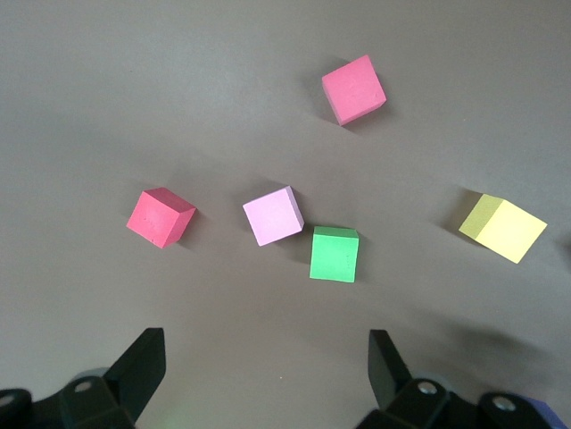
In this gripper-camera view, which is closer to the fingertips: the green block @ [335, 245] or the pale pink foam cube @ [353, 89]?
green block
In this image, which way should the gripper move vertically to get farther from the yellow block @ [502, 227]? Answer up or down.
down
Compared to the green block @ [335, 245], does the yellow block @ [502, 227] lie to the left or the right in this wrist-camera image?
right
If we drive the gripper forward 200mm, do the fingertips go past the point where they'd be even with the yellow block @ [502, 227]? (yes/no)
No
